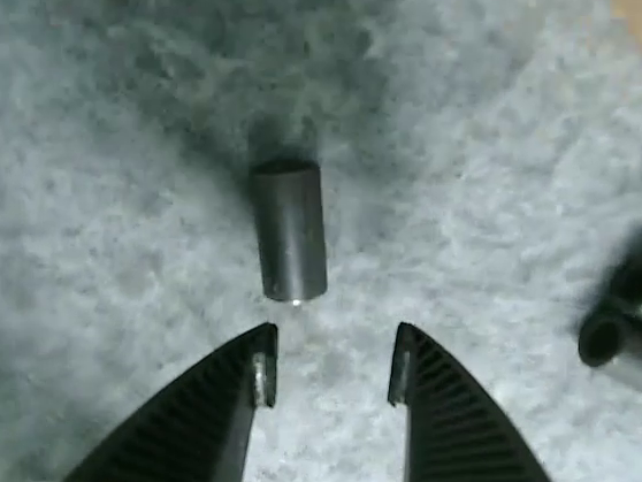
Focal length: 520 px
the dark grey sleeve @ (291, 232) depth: 135 millimeters
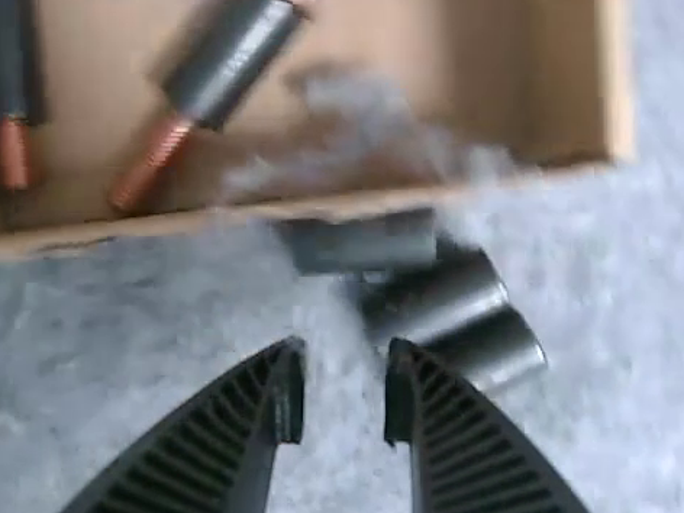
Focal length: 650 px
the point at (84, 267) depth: 184 millimeters
